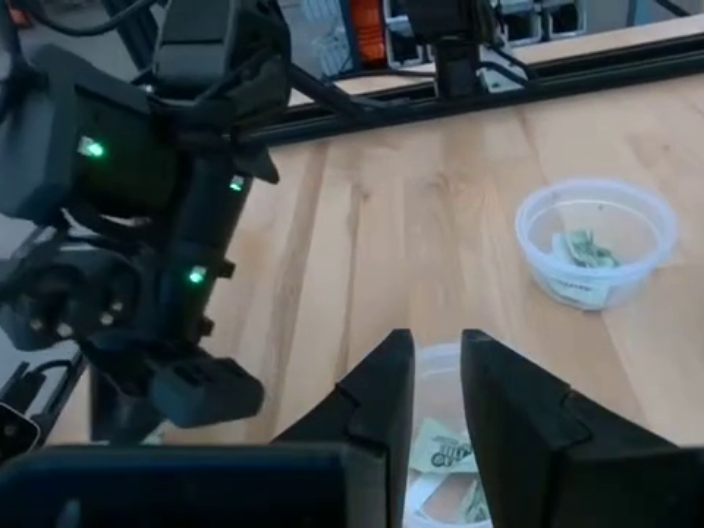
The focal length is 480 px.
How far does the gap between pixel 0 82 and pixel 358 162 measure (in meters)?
0.382

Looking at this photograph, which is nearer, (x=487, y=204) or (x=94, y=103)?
(x=94, y=103)

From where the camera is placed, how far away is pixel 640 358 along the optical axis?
0.295m

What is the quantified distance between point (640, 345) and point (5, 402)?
0.439 meters

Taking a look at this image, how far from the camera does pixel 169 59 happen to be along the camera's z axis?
26.6 cm

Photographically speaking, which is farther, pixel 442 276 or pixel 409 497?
pixel 442 276

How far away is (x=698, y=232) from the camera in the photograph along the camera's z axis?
0.359 meters

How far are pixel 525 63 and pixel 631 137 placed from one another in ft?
0.656

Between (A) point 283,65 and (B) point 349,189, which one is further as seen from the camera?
(B) point 349,189

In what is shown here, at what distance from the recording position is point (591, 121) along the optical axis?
508mm

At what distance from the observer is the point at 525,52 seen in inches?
25.27

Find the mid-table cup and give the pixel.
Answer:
[429, 439]

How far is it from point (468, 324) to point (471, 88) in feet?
1.145

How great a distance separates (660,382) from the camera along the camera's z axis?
28.1 cm

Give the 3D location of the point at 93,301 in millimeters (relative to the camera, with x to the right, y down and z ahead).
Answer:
(-125, 18, 239)

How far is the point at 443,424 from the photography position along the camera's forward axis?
0.957 ft

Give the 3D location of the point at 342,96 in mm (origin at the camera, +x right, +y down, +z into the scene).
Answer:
(-11, -211, 598)

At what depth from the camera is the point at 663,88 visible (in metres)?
0.522
